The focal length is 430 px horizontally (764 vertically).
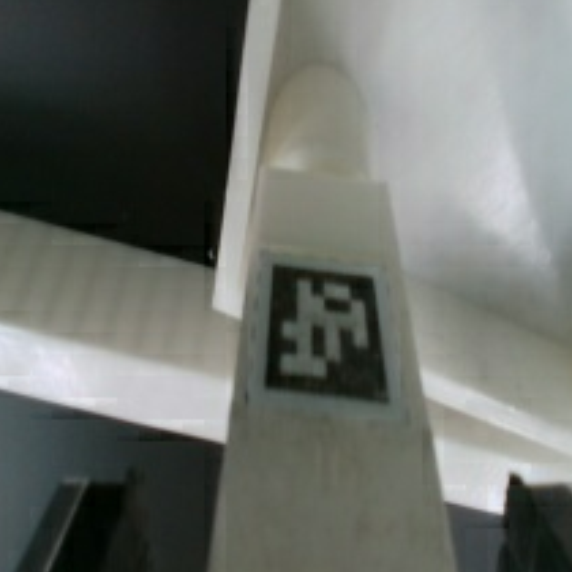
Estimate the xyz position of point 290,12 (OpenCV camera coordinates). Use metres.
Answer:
(0.001, -0.044, 0.123)

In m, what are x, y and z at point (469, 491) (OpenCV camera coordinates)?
(0.071, 0.045, 0.165)

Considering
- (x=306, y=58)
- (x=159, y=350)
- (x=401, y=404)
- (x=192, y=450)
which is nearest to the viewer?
(x=401, y=404)

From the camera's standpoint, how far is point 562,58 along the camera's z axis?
123mm

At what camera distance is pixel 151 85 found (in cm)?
13.8

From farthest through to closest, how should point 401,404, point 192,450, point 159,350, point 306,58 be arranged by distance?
point 192,450 > point 159,350 > point 306,58 > point 401,404

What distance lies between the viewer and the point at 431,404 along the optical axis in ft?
0.52

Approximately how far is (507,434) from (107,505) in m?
0.14

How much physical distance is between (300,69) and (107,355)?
83 mm

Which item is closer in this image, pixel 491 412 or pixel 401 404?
pixel 401 404

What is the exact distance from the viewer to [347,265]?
8.4 centimetres

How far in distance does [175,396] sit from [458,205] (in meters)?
0.10

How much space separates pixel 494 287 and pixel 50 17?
15.7 centimetres

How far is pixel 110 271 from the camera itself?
15.9 centimetres

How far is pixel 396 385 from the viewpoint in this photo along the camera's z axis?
68mm

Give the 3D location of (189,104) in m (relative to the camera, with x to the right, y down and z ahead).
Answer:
(-0.031, -0.033, 0.140)

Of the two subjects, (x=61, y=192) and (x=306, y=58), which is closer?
(x=306, y=58)

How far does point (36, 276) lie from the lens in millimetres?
153

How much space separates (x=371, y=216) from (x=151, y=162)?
8.7cm

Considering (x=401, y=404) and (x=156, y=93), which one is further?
(x=156, y=93)

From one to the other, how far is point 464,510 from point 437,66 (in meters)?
0.14

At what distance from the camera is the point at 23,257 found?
15.5 cm

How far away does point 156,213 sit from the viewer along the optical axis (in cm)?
15.9
